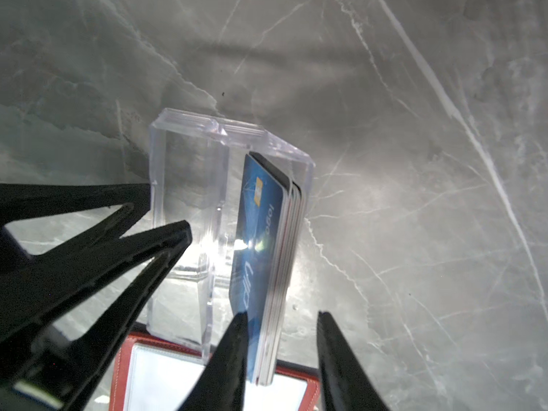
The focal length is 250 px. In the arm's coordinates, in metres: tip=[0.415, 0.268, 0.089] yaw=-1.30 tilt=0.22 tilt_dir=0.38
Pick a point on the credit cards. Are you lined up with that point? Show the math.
Credit cards: pixel (267, 246)
Going straight down, the gripper lands at: (276, 316)
Offset right in the picture ≈ -0.004 m
Offset up in the picture ≈ 0.026 m
Picture right, in the arm's axes = (cos(yaw), sin(yaw)) = (cos(-1.30), sin(-1.30)) = (0.267, -0.964)
Picture up, in the arm's axes = (-sin(yaw), cos(yaw)) = (0.964, 0.267)
Move = offset right × picture right + offset up × picture up = -0.004 × (0.267, -0.964) + 0.026 × (0.964, 0.267) = (0.024, 0.011) m
Target = tip + move = (0.415, 0.268) + (0.024, 0.011) = (0.439, 0.279) m
Length of the move = √(0.024² + 0.011²) = 0.026 m
Lined up (within 0.02 m)? 0.026 ≥ 0.02, so no
